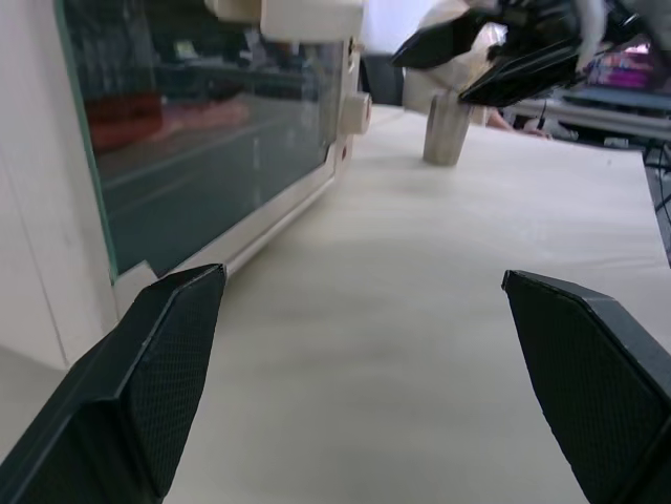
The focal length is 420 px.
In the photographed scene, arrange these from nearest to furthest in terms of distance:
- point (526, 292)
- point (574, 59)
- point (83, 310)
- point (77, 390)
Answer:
point (77, 390) < point (526, 292) < point (83, 310) < point (574, 59)

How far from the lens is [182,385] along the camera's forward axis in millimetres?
73

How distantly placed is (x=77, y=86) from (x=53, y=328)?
0.265ft

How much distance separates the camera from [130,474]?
2.42 inches

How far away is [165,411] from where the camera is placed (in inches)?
2.63

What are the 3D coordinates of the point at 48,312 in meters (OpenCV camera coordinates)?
(-0.105, 0.022, 0.150)

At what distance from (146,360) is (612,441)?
73mm

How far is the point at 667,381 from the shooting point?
5.9cm

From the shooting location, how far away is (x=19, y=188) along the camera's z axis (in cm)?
11.5

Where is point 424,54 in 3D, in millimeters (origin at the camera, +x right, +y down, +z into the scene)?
(68, -152, 313)

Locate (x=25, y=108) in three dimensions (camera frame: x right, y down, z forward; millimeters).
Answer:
(-80, -38, 105)

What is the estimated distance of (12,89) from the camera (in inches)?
4.04

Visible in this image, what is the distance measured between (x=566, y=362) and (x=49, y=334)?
159 mm

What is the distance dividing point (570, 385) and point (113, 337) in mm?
79

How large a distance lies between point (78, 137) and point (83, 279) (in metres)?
0.04

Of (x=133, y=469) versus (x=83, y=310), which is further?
(x=83, y=310)

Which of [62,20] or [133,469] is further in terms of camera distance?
[62,20]

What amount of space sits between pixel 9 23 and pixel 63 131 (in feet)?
0.09

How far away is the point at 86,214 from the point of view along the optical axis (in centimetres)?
12.2

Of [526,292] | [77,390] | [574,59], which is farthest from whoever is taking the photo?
[574,59]

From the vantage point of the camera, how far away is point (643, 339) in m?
0.07

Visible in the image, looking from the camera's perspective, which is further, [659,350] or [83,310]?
[83,310]

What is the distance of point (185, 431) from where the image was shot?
0.07 meters
